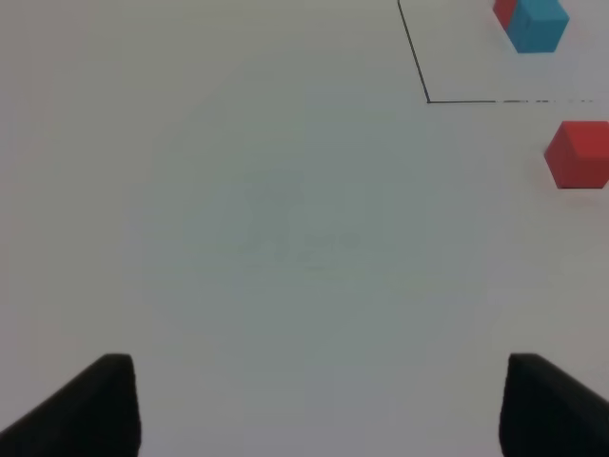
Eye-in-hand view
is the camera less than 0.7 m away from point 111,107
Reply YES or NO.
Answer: YES
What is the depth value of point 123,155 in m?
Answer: From where the picture was taken, point 123,155 is about 0.504 m away.
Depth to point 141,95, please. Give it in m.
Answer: In camera coordinates, point 141,95 has a depth of 0.561 m.
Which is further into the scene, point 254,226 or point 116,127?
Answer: Comparing how far point 254,226 and point 116,127 are from the camera, the farther is point 116,127.
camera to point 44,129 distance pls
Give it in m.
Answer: The scene depth at point 44,129 is 0.523 m.
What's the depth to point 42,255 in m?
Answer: The distance between the lens and point 42,255 is 0.428 m.
